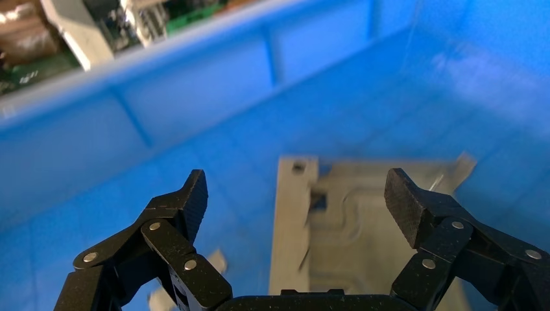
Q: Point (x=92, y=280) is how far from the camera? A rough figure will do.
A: 0.08m
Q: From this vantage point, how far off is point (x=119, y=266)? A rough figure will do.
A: 0.10m
